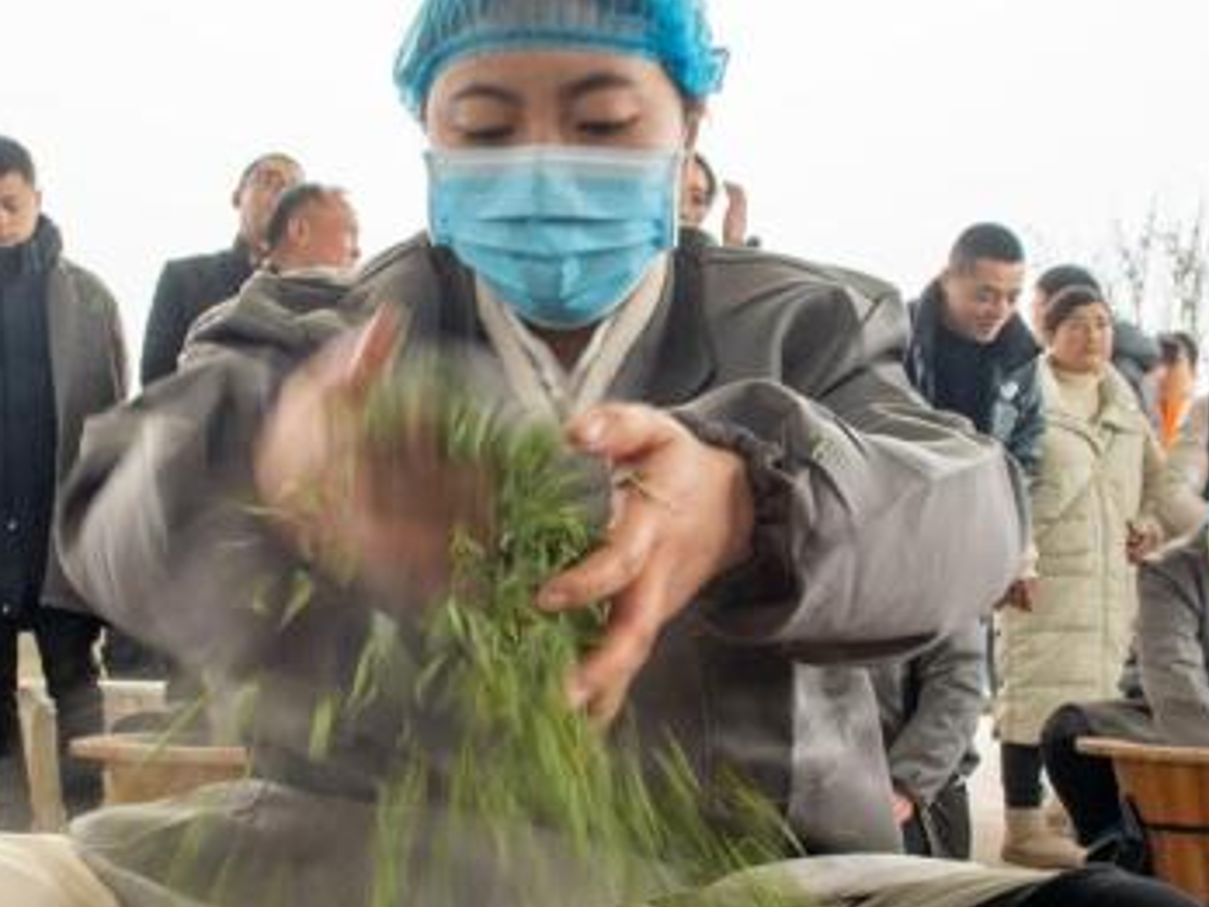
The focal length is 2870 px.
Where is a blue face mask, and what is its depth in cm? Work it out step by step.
Location: (554, 224)
Opposite edges: (429, 213), (675, 234)
Apparent size = √((675 - 429)² + (234 - 213)²) = 247 px
Real size ≈ 14.7 cm
Depth = focal length × real size / apparent size = 2870 × 14.7 / 247 = 170.8 cm
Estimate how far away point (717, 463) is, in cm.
146.5
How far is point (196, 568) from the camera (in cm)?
164.2
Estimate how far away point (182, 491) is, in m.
1.649
